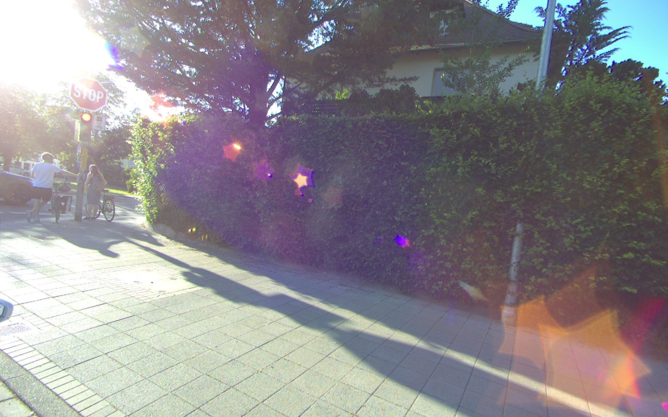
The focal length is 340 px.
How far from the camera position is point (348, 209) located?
6.02m

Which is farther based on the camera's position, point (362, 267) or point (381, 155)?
point (362, 267)

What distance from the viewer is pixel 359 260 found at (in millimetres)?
6096

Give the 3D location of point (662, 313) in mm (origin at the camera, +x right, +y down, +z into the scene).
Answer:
(4194, 1182, 4397)

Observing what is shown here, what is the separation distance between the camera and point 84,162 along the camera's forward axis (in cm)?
5054

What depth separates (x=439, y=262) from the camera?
17.1 feet

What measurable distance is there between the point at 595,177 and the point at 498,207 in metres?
1.14

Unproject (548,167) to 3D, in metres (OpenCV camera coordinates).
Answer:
(2.80, -0.64, 4.51)

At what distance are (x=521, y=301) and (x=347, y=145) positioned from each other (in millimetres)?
3527

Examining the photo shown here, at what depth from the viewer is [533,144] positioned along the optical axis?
14.9 ft

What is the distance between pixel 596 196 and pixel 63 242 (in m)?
9.27

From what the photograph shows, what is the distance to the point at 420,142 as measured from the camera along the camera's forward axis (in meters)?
5.38

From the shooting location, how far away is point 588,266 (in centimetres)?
432

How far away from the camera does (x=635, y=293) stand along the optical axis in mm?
3871

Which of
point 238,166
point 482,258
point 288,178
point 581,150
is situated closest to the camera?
point 581,150

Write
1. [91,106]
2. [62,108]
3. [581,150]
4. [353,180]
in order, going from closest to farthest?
[581,150] < [353,180] < [91,106] < [62,108]

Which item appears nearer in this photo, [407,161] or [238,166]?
[407,161]

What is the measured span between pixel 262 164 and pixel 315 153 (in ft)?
4.23

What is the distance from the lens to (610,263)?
4.27 m

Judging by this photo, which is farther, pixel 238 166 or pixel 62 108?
pixel 62 108

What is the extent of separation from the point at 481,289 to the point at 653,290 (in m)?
1.88

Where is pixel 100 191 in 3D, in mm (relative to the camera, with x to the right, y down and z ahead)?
(-7284, -775, 10638)

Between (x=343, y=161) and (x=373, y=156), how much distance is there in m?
0.54
